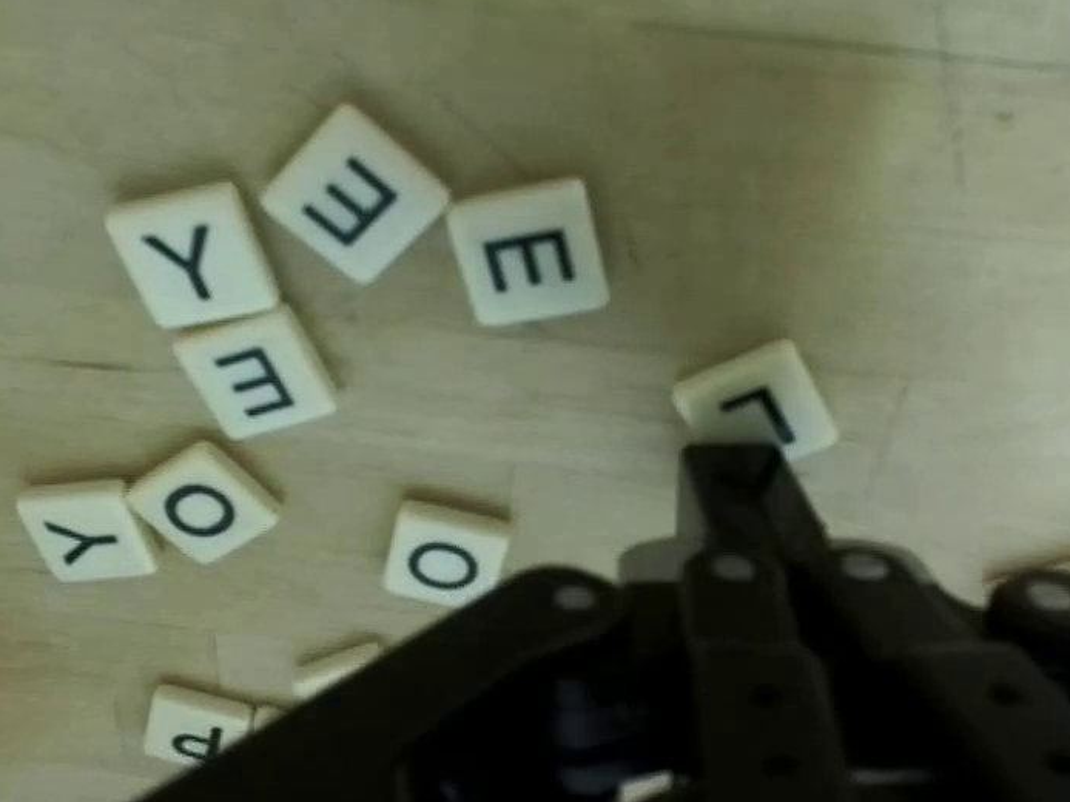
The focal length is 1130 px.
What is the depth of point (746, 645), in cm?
10.4
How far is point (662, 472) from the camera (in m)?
0.178
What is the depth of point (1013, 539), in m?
0.181
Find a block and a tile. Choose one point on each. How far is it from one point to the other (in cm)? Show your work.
Block: at (352, 193), depth: about 14.9 cm
Tile: at (181, 235), depth: about 15.4 cm
Difference across the image: about 2.4 cm
Depth difference = 15.4 - 14.9 = 0.5 cm
Total distance = sqrt(difference across the image^2 + depth difference^2) = sqrt(2.4^2 + 0.5^2) = 2.5 cm
